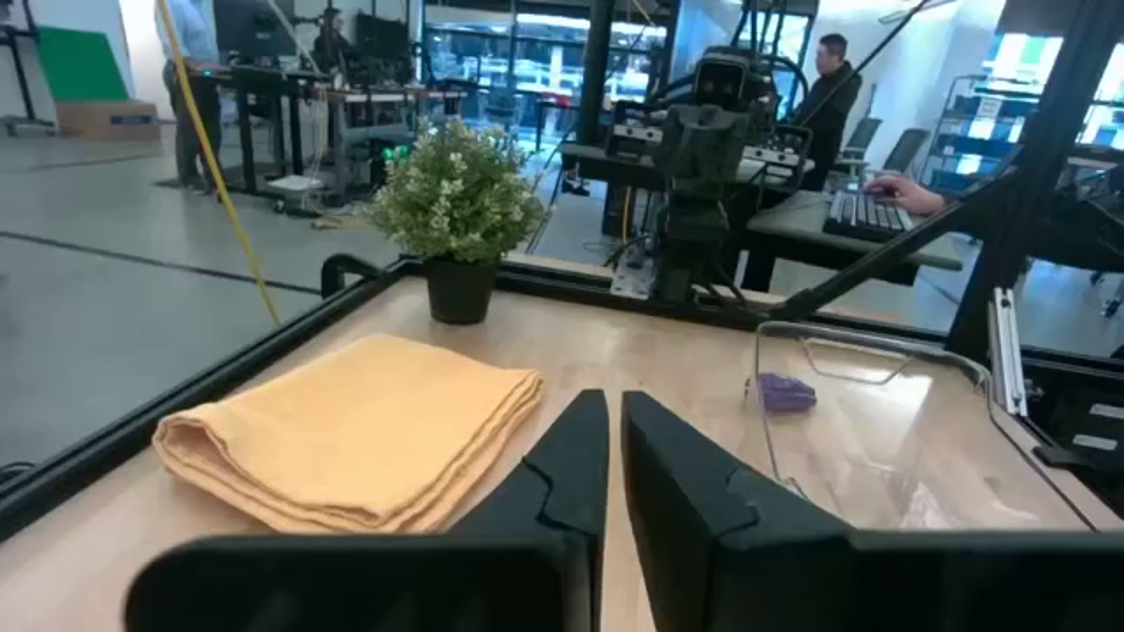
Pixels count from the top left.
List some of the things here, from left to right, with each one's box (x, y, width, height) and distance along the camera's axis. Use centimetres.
green board: [39, 26, 89, 74], 460.6 cm
cardboard box: [56, 100, 104, 42], 473.8 cm
folded orange cloth: [153, 335, 390, 197], 41.0 cm
computer monitor: [355, 14, 56, 46], 408.3 cm
potted green plant: [369, 119, 174, 206], 54.2 cm
office chair: [485, 88, 33, 45], 439.8 cm
clear glass container: [746, 323, 338, 207], 52.5 cm
purple object: [759, 372, 58, 41], 53.7 cm
computer keyboard: [824, 191, 89, 51], 104.6 cm

